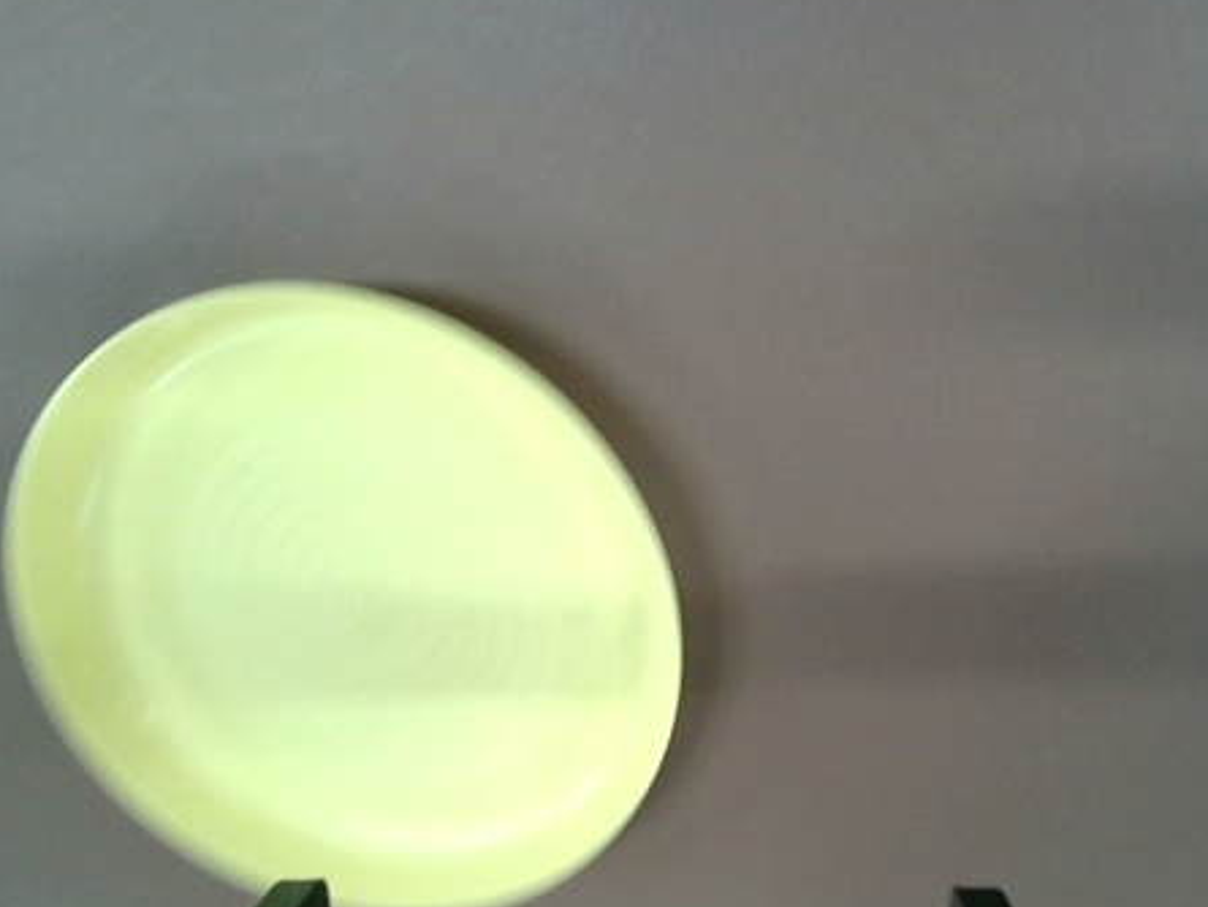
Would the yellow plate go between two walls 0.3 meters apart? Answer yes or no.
yes
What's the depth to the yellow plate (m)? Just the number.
0.291
